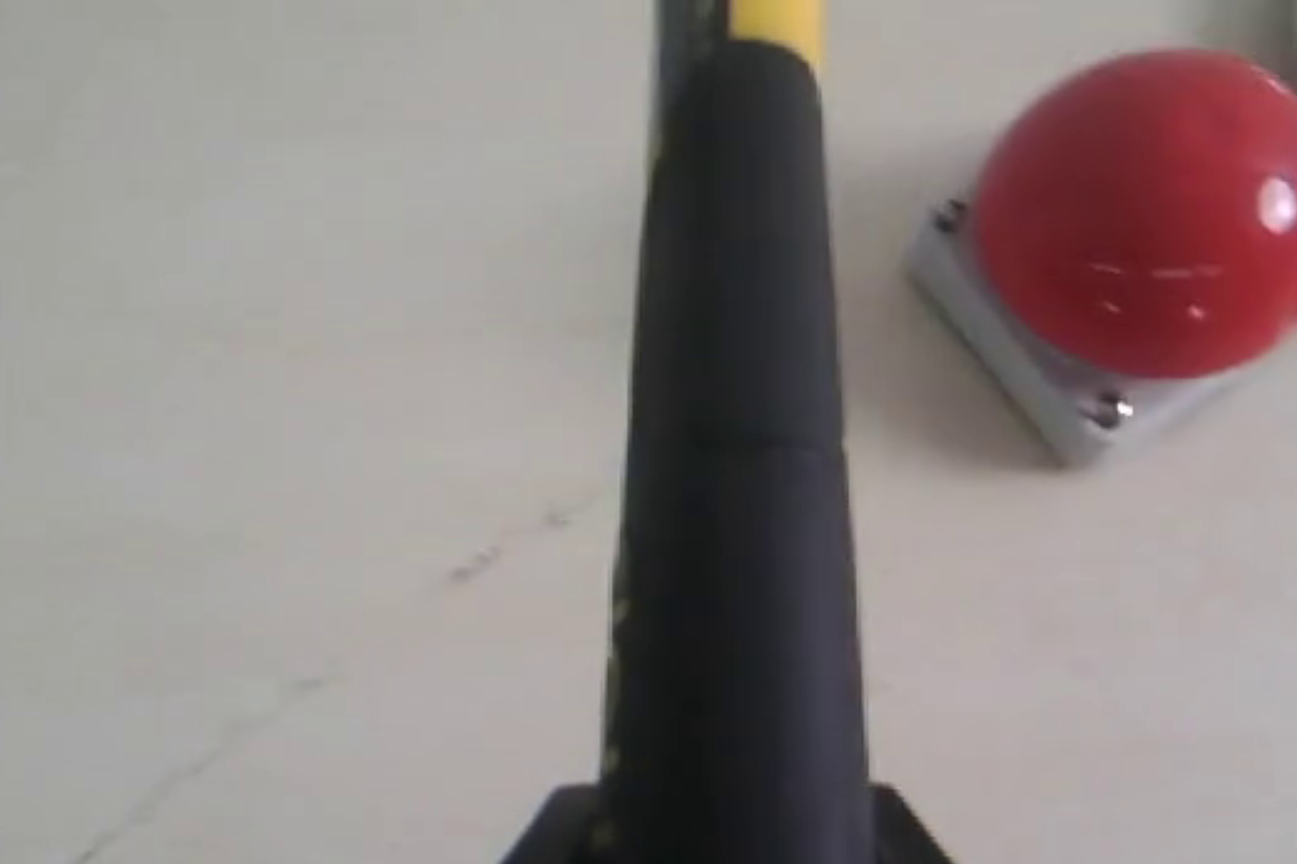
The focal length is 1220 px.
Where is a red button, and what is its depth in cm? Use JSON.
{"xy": [1161, 205], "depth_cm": 28.7}
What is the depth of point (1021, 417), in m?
0.345
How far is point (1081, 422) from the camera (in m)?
0.319
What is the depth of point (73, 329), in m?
0.355
